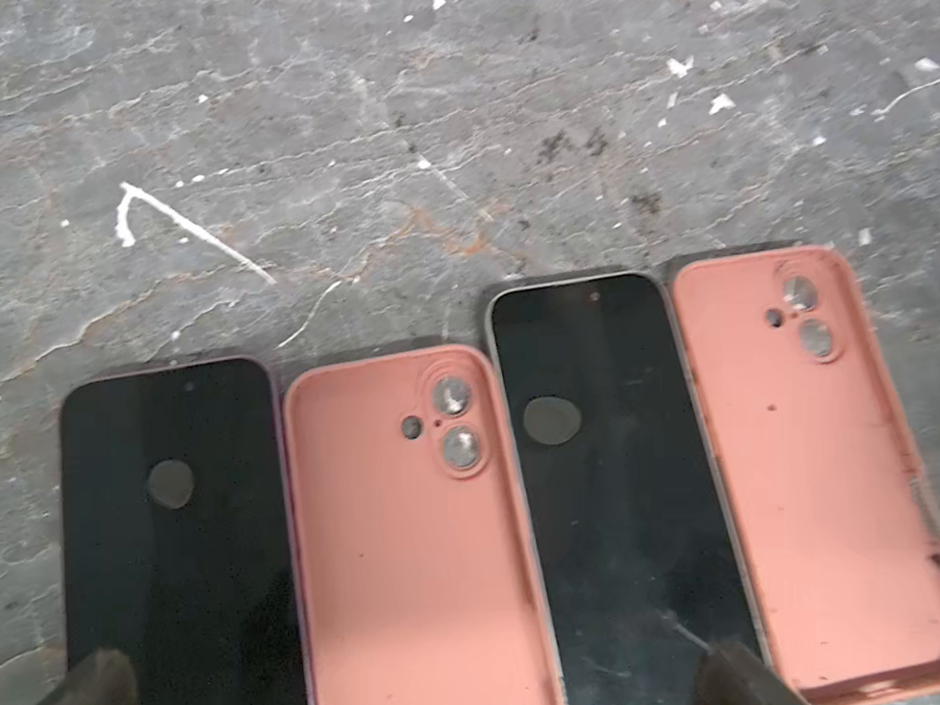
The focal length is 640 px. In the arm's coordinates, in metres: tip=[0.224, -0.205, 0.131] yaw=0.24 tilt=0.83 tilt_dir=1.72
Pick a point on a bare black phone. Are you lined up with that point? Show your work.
Bare black phone: pixel (623, 491)
Where the gripper would land if it went straight down: (373, 642)
Error right in the picture ≈ 0.087 m
Error up in the picture ≈ 0.044 m
Picture right, in the arm's axes = (cos(yaw), sin(yaw)) = (cos(0.24), sin(0.24)) = (0.971, 0.238)
Picture up, in the arm's axes = (-sin(yaw), cos(yaw)) = (-0.238, 0.971)
Move = error right × picture right + error up × picture up = 0.087 × (0.971, 0.238) + 0.044 × (-0.238, 0.971) = (0.074, 0.063) m
Target = tip + move = (0.224, -0.205) + (0.074, 0.063) = (0.298, -0.142) m
Length of the move = √(0.074² + 0.063²) = 0.097 m
Lined up (within 0.02 m)? 0.097 ≥ 0.02, so no
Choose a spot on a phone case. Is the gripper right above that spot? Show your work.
Phone case: pixel (847, 539)
Where the gripper would land if it went straight down: (373, 642)
Error right in the picture ≈ 0.171 m
Error up in the picture ≈ 0.028 m
Picture right, in the arm's axes = (cos(yaw), sin(yaw)) = (cos(0.24), sin(0.24)) = (0.971, 0.238)
Picture up, in the arm's axes = (-sin(yaw), cos(yaw)) = (-0.238, 0.971)
Move = error right × picture right + error up × picture up = 0.171 × (0.971, 0.238) + 0.028 × (-0.238, 0.971) = (0.159, 0.068) m
Target = tip + move = (0.224, -0.205) + (0.159, 0.068) = (0.383, -0.137) m
Length of the move = √(0.159² + 0.068²) = 0.173 m
Lined up (within 0.02 m)? 0.173 ≥ 0.02, so no
